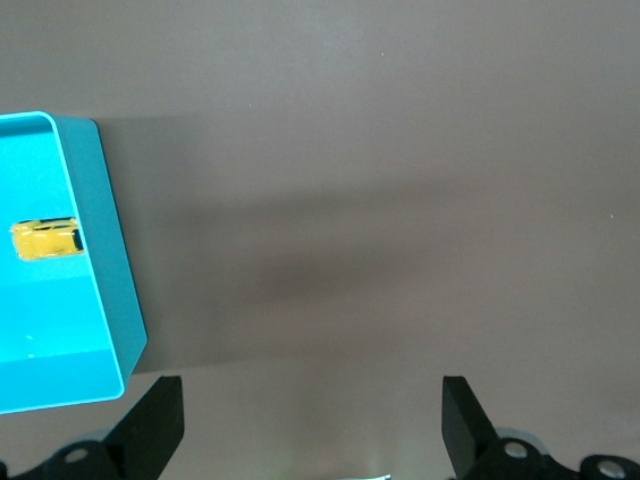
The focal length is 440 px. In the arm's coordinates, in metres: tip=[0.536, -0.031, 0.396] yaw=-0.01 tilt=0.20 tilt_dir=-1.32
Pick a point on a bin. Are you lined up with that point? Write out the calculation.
Bin: at (109, 259)
Where the gripper would land: (316, 178)
Gap right in the image ≈ -0.240 m
Gap up in the image ≈ -0.076 m
Image right, in the arm's axes = (cos(yaw), sin(yaw)) = (cos(-0.01), sin(-0.01)) = (1.000, -0.010)
Image up, in the arm's axes = (-sin(yaw), cos(yaw)) = (0.010, 1.000)
Move = gap right × image right + gap up × image up = -0.240 × (1.000, -0.010) + (-0.076) × (0.010, 1.000) = (-0.241, -0.074) m
New position = tip + move = (0.536, -0.031) + (-0.241, -0.074) = (0.295, -0.105) m
Distance to move = √((-0.241)² + (-0.074)²) = 0.252 m
Lined up (within 0.02 m)? 0.252 ≥ 0.02, so no
